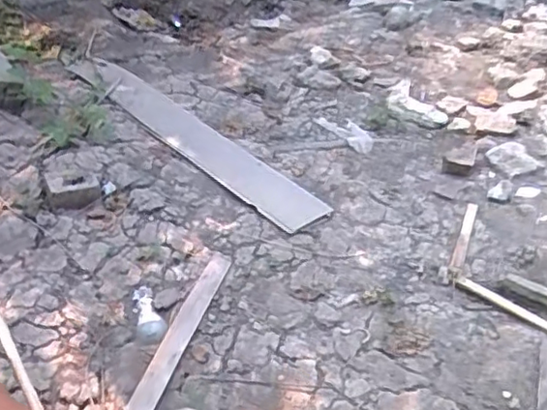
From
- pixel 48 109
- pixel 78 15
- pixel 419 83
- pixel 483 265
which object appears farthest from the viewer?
pixel 78 15

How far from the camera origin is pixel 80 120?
136.7 centimetres

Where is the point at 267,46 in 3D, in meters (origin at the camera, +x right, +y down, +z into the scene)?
(-0.017, -0.460, 1.789)

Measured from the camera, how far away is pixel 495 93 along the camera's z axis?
1569 mm

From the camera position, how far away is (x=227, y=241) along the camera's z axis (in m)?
1.15

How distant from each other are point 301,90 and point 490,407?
2.914 ft

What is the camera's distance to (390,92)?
1571mm

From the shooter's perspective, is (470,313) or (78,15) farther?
(78,15)

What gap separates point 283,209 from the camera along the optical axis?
1199mm

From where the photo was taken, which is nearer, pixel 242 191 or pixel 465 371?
pixel 465 371

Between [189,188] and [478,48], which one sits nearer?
[189,188]

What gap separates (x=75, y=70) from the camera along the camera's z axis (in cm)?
157.2

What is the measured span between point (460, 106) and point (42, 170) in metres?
0.98

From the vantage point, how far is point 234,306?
1.04 m

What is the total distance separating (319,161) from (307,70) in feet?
1.16

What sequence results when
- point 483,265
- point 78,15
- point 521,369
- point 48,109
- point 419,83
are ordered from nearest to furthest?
point 521,369 → point 483,265 → point 48,109 → point 419,83 → point 78,15

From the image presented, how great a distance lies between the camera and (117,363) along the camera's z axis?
93.2 centimetres

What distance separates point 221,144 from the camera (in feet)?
4.51

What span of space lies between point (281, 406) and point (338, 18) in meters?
1.33

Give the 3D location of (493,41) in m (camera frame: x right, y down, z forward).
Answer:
(0.604, -0.452, 1.729)

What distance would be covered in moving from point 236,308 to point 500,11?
4.416ft

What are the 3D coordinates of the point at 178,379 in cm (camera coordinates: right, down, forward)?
(-14.3, 26.3, 92.0)

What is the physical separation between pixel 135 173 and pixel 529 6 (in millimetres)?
1349
